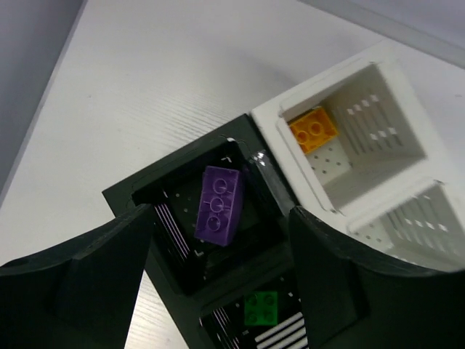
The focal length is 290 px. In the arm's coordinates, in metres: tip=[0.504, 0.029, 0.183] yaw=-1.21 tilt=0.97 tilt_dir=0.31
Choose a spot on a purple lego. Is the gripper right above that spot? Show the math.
Purple lego: pixel (219, 203)
Going straight down, the gripper lands at: (215, 207)
Error right in the image ≈ 0.005 m
Error up in the image ≈ 0.004 m
Image right, in the arm's axes = (cos(yaw), sin(yaw)) = (cos(-1.21), sin(-1.21)) = (0.353, -0.936)
Image up, in the arm's axes = (-sin(yaw), cos(yaw)) = (0.936, 0.353)
Move = error right × image right + error up × image up = 0.005 × (0.353, -0.936) + 0.004 × (0.936, 0.353) = (0.006, -0.003) m
Goal = tip + move = (0.504, 0.029) + (0.006, -0.003) = (0.510, 0.026) m
Distance to move = √(0.006² + (-0.003)²) = 0.007 m
Lined up (within 0.02 m)? 0.007 < 0.02, so yes
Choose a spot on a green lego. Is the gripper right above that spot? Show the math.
Green lego: pixel (261, 307)
Going straight down, the gripper lands at: (215, 207)
Error right in the image ≈ 0.045 m
Error up in the image ≈ -0.094 m
Image right, in the arm's axes = (cos(yaw), sin(yaw)) = (cos(-1.21), sin(-1.21)) = (0.353, -0.936)
Image up, in the arm's axes = (-sin(yaw), cos(yaw)) = (0.936, 0.353)
Move = error right × image right + error up × image up = 0.045 × (0.353, -0.936) + (-0.094) × (0.936, 0.353) = (-0.072, -0.075) m
Goal = tip + move = (0.504, 0.029) + (-0.072, -0.075) = (0.432, -0.046) m
Distance to move = √((-0.072)² + (-0.075)²) = 0.104 m
Lined up (within 0.02 m)? 0.104 ≥ 0.02, so no
